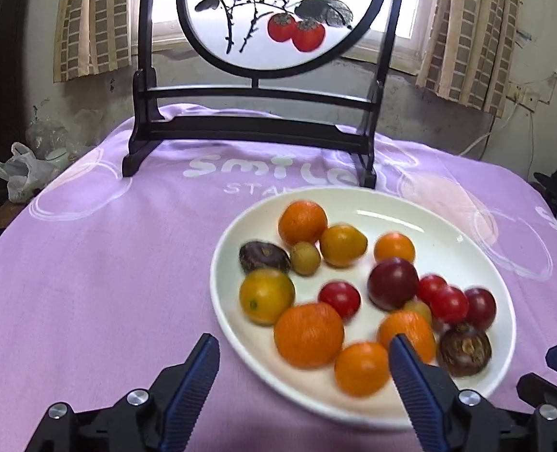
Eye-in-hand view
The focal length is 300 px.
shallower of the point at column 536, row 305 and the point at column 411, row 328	the point at column 411, row 328
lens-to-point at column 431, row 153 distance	50 cm
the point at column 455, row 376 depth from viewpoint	16 cm
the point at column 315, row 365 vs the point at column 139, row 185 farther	the point at column 139, row 185
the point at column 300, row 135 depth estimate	42 cm
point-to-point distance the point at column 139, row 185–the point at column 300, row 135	23 cm
